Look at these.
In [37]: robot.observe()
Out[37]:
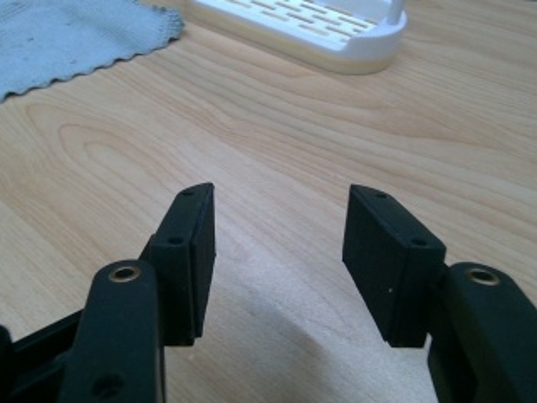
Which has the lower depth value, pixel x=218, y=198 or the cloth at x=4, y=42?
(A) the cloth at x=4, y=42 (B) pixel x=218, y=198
B

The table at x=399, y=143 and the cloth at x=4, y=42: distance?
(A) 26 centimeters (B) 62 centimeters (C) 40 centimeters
A

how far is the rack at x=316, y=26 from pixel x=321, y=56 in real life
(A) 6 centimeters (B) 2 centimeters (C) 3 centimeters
C

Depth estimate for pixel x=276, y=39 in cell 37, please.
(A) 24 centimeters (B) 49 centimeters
A

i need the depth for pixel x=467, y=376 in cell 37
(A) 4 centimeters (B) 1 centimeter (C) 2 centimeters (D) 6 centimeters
D

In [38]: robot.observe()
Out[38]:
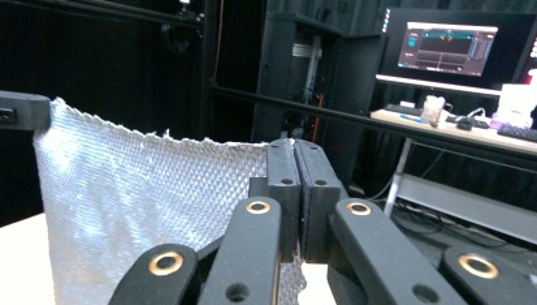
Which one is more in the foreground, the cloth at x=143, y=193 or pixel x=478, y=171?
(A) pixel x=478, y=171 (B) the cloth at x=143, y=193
B

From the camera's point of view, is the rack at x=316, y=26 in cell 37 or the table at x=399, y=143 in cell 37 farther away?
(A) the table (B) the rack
B

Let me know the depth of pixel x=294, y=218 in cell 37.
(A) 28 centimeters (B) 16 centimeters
B

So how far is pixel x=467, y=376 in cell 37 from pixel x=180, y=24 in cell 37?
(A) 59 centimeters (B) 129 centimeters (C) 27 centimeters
C

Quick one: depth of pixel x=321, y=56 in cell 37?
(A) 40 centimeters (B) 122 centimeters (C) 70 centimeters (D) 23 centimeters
D

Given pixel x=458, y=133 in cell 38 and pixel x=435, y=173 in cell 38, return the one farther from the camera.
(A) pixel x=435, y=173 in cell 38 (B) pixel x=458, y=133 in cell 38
A

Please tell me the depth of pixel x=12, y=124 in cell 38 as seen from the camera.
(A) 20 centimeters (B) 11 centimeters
A

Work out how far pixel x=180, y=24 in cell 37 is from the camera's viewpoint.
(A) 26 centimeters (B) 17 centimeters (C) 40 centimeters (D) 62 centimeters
A

